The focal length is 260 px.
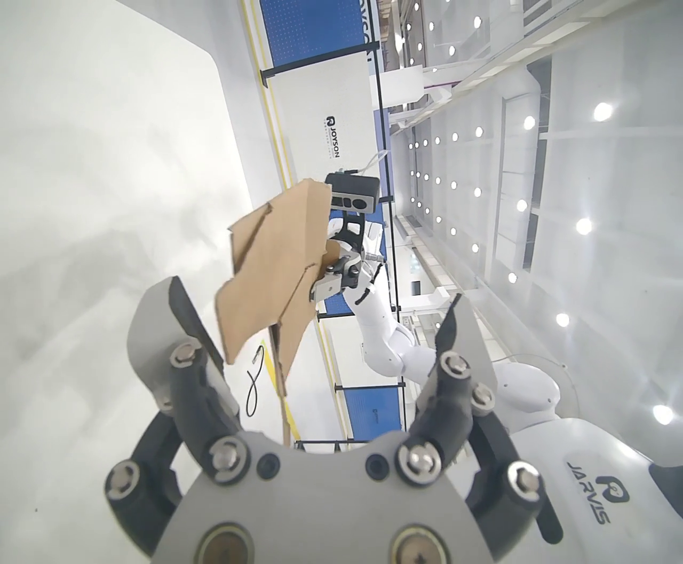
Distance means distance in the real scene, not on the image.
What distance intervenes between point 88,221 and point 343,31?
311.6cm

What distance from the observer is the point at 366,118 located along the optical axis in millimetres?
2574

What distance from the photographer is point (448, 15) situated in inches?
167.40

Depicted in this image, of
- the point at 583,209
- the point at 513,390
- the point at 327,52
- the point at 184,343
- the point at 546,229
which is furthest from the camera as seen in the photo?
the point at 546,229

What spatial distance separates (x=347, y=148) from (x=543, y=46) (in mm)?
3232

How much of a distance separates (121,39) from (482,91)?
20.233 ft

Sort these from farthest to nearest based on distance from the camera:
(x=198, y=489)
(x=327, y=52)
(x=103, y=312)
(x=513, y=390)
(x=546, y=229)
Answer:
(x=546, y=229) → (x=327, y=52) → (x=513, y=390) → (x=103, y=312) → (x=198, y=489)

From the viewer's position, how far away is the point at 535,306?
4.27m

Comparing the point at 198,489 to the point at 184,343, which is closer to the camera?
the point at 198,489

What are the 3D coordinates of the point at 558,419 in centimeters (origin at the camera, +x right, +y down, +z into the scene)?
(36.8, 21.0, 37.8)

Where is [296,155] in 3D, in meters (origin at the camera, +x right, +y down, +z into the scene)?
(-0.340, -1.472, 2.841)

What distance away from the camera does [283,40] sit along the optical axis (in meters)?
2.36

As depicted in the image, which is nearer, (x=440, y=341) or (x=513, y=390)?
(x=440, y=341)

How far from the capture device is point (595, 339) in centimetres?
334.0

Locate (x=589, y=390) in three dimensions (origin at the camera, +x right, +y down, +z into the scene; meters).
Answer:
(3.918, 1.542, 3.500)

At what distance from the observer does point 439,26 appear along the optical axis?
445.1cm

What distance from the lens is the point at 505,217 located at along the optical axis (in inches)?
180.74

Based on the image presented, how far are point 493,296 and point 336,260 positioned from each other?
5826 millimetres

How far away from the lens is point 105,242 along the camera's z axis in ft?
0.84

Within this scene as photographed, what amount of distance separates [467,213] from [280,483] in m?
6.53

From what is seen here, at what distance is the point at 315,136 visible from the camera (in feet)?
8.91

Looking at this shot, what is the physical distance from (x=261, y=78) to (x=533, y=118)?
4.00m

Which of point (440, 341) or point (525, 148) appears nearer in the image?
point (440, 341)
